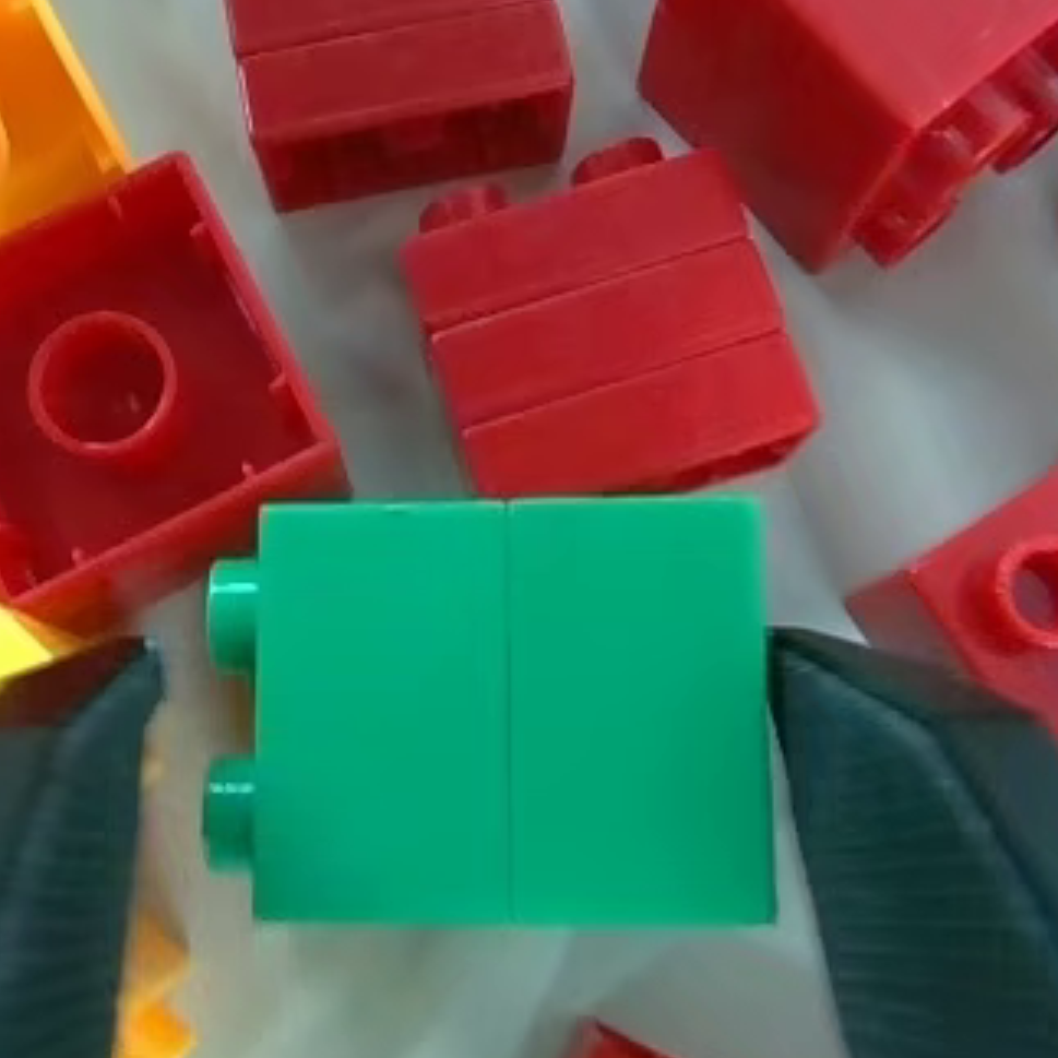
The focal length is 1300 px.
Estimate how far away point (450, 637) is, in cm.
9.8
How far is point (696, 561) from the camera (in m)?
0.098
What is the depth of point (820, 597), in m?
0.124
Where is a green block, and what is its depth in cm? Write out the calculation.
Pixel: (499, 715)
Opposite edges: (253, 712), (768, 712)
Apparent size = 768 - 253 = 515 px
Actual size ≈ 3.9 cm
Depth = focal length × actual size / apparent size = 1300 × 3.9 / 515 = 9.8 cm
